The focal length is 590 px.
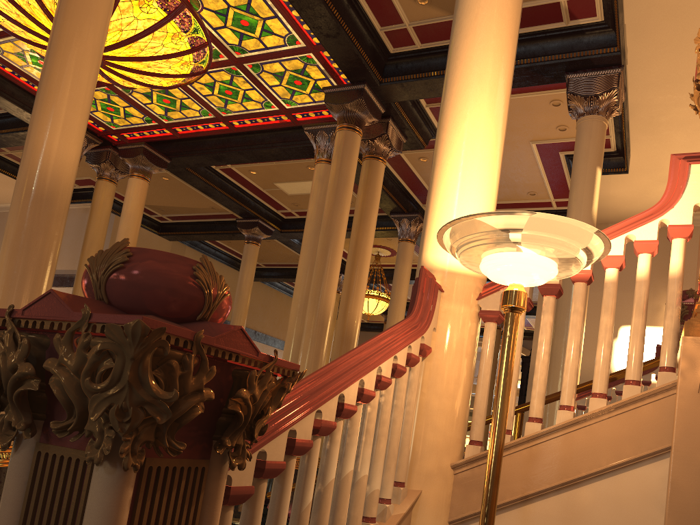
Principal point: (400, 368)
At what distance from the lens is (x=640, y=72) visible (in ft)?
24.9

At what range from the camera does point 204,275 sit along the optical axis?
118 cm

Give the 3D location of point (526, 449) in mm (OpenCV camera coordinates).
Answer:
(576, 356, 2613)

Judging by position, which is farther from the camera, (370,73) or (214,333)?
(370,73)

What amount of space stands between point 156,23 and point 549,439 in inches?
290

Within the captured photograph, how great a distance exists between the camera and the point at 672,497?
2.23 meters

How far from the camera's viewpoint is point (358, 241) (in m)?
8.63

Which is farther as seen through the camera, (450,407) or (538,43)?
(538,43)

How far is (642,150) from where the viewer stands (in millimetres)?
9406

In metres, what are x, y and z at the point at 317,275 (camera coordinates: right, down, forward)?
(-1.06, -1.23, 7.81)

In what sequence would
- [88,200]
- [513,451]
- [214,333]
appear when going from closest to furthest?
[214,333]
[513,451]
[88,200]

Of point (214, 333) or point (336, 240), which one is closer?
point (214, 333)

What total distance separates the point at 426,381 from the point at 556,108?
7112 millimetres

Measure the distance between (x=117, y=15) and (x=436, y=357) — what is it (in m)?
6.86

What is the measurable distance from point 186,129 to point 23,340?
10.7 metres

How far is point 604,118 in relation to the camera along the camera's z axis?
7.08 meters

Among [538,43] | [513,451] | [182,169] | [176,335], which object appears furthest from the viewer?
[182,169]

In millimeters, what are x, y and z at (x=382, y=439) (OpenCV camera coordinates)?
(-53, 281, 2362)

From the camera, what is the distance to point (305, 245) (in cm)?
898

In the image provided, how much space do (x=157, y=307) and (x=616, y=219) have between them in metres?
12.4

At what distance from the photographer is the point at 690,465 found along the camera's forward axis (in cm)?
223

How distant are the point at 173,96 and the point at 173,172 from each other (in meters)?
2.46

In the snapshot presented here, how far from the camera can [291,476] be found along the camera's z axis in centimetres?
177
